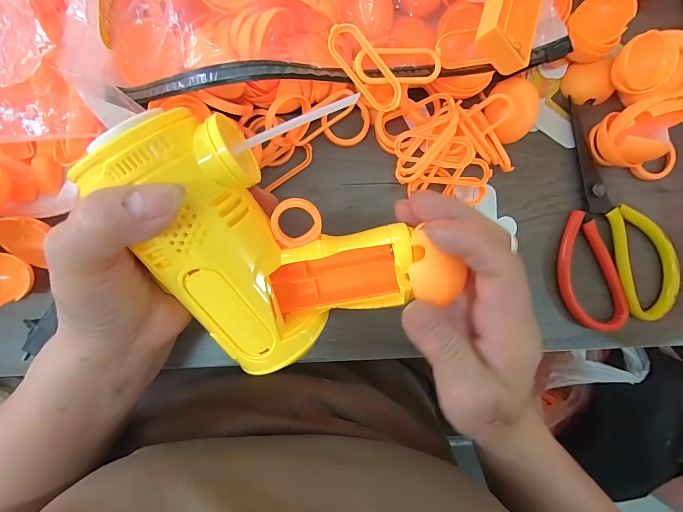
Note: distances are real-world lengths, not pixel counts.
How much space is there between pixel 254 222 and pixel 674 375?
56.3cm

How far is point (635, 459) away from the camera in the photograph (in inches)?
17.51

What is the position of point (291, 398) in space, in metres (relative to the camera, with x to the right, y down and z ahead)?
(-0.035, 0.098, 0.234)

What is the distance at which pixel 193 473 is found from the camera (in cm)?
15.6

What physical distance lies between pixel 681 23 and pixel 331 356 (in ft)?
1.252

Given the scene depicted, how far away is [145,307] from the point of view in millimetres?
161

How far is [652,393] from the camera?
1.433 ft

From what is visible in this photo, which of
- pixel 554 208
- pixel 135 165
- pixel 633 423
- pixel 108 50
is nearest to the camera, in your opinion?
pixel 135 165

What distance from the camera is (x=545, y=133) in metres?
0.261

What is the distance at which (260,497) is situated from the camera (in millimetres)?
148

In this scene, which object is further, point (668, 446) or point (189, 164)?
point (668, 446)

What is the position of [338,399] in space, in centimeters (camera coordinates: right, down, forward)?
(-0.2, 10.5, 24.6)

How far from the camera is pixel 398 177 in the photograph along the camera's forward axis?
0.246m

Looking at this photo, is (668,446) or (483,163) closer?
(483,163)

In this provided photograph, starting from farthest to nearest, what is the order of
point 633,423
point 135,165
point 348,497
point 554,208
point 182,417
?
1. point 633,423
2. point 554,208
3. point 182,417
4. point 348,497
5. point 135,165

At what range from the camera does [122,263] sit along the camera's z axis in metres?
0.144

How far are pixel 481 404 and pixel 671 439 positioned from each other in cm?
50.1

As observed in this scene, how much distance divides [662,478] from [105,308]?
66.2 cm

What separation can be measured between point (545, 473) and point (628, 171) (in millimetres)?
230

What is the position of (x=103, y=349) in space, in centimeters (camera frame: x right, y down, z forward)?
(-11.0, 4.3, 15.6)

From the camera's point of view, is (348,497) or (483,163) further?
(483,163)

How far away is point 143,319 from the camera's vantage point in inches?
6.33

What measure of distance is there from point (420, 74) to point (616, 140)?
151 mm
